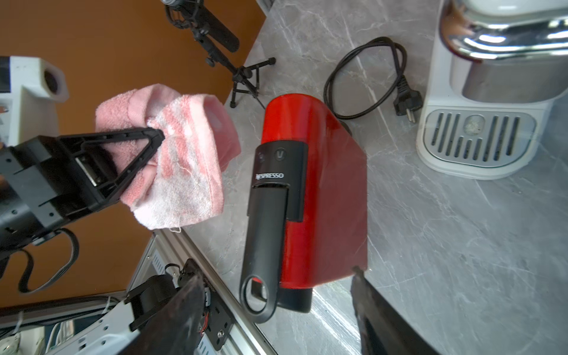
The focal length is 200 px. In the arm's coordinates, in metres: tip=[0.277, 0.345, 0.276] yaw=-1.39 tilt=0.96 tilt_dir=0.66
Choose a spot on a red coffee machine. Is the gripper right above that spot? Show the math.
Red coffee machine: pixel (306, 233)
Going straight down, the gripper lands at: (373, 263)
Error right in the image: about -0.023 m
Error up in the image: about 0.030 m
Image right, in the arm's axes = (cos(yaw), sin(yaw)) = (cos(-1.39), sin(-1.39)) = (0.180, -0.984)
Image up, in the arm's axes = (-sin(yaw), cos(yaw)) = (0.984, 0.180)
Move = error right * image right + error up * image up = -0.023 * (0.180, -0.984) + 0.030 * (0.984, 0.180) = (0.025, 0.028) m
Target = tip + move = (0.277, 0.345) + (0.025, 0.028) = (0.302, 0.373) m
Length of the move = sqrt(0.025^2 + 0.028^2) = 0.038 m
Lined up (within 0.02 m)? 0.038 >= 0.02, so no
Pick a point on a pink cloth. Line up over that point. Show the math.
Pink cloth: pixel (172, 196)
Going straight down, the gripper lands at: (373, 263)
Error right in the image: about -0.151 m
Error up in the image: about 0.065 m
Image right, in the arm's axes = (cos(yaw), sin(yaw)) = (cos(-1.39), sin(-1.39)) = (0.180, -0.984)
Image up, in the arm's axes = (-sin(yaw), cos(yaw)) = (0.984, 0.180)
Move = error right * image right + error up * image up = -0.151 * (0.180, -0.984) + 0.065 * (0.984, 0.180) = (0.037, 0.160) m
Target = tip + move = (0.277, 0.345) + (0.037, 0.160) = (0.314, 0.505) m
Length of the move = sqrt(0.037^2 + 0.160^2) = 0.164 m
Lined up before the move (within 0.02 m)? 0.164 >= 0.02, so no
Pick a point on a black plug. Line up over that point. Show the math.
Black plug: pixel (409, 101)
Going straight down, the gripper lands at: (373, 263)
Error right in the image: about 0.088 m
Error up in the image: about 0.219 m
Image right, in the arm's axes = (cos(yaw), sin(yaw)) = (cos(-1.39), sin(-1.39)) = (0.180, -0.984)
Image up, in the arm's axes = (-sin(yaw), cos(yaw)) = (0.984, 0.180)
Move = error right * image right + error up * image up = 0.088 * (0.180, -0.984) + 0.219 * (0.984, 0.180) = (0.231, -0.047) m
Target = tip + move = (0.277, 0.345) + (0.231, -0.047) = (0.508, 0.298) m
Length of the move = sqrt(0.231^2 + (-0.047)^2) = 0.236 m
Lined up before the move (within 0.02 m)? 0.236 >= 0.02, so no
